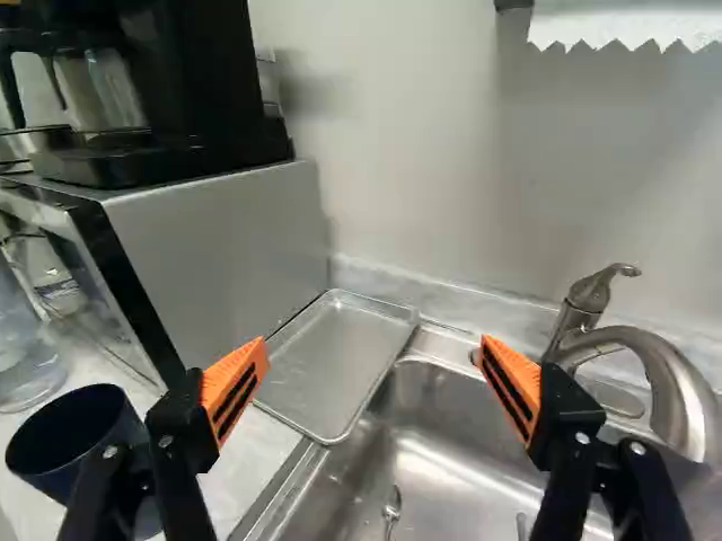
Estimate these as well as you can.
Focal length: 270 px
(1) Between the point at (308, 54) and the point at (643, 54), what's the distance?
[A] 786 millimetres
[B] 1219 millimetres
[C] 507 millimetres
[D] 1891 millimetres
Solution: [C] 507 millimetres
(2) The point at (173, 399) is how far from the point at (666, 371)?
[A] 759 millimetres
[B] 357 millimetres
[C] 1614 millimetres
[D] 168 millimetres
Solution: [B] 357 millimetres
(3) What depth does the camera see the point at (308, 54) at?
[A] 321 millimetres
[B] 490 millimetres
Solution: [B] 490 millimetres
(4) Determine whether the point at (666, 371) is positioned at a distance of less than 400 millimetres from the camera.
[A] No
[B] Yes
Solution: [B] Yes
(5) Give an estimate of the distance between the point at (659, 337) and the point at (339, 182).
[A] 927 millimetres
[B] 554 millimetres
[C] 1551 millimetres
Solution: [B] 554 millimetres
(6) What's the distance to the point at (173, 399) from the camera position?
[A] 190 millimetres
[B] 325 millimetres
[C] 111 millimetres
Solution: [C] 111 millimetres
(7) is the point at (339, 182) closer than 320 millimetres to the camera
[A] No
[B] Yes
Solution: [A] No
